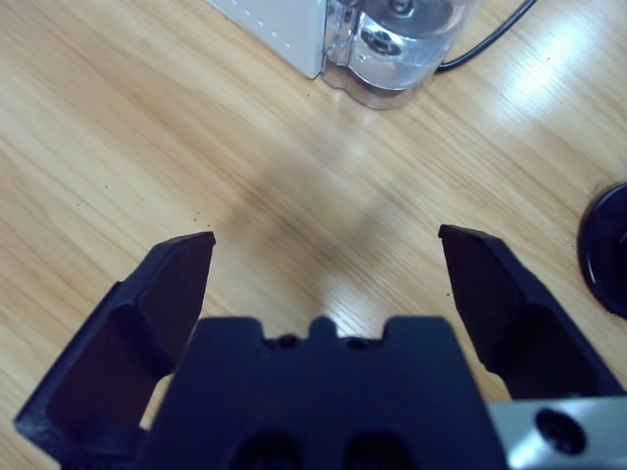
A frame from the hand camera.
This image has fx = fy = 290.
Along the viewing direction, how far away is pixel (50, 229)? In cm, please. Leave out the unit. -> 20.1
is pixel (323, 84) closer than 9 cm to the camera
Yes or no? -> No
what depth is pixel (72, 279) at
In cm, please. Leave out the unit. -> 20.0
Given 10 cm, is pixel (98, 203) nearer the camera than that? Yes or no? -> No
What's the distance to pixel (231, 64) from the camera position? In cm, please. Leave out the unit. -> 21.6
How far into the scene is pixel (477, 212), counting from the camera? In cm, please. Leave out the unit. -> 22.0
